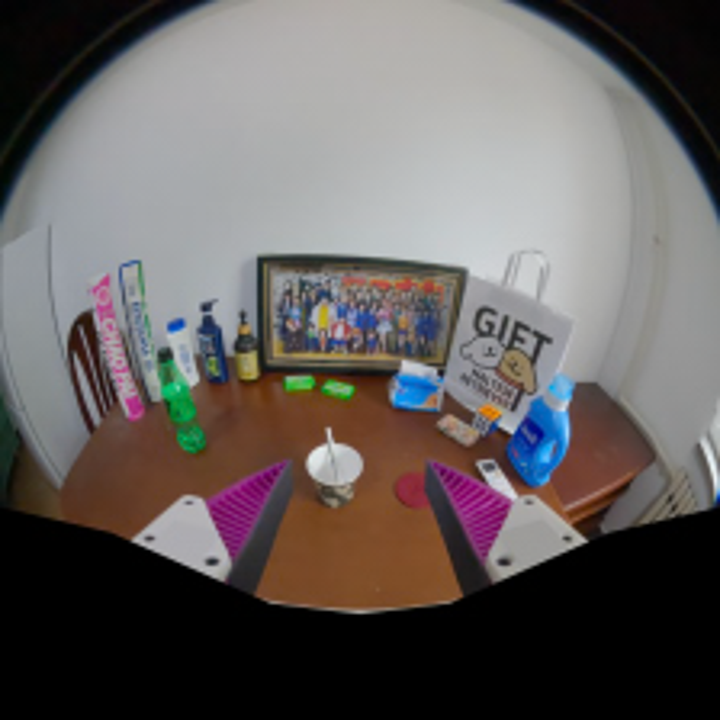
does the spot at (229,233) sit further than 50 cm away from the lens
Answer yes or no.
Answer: yes
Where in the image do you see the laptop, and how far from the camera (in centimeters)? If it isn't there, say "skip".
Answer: skip
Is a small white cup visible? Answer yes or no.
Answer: yes
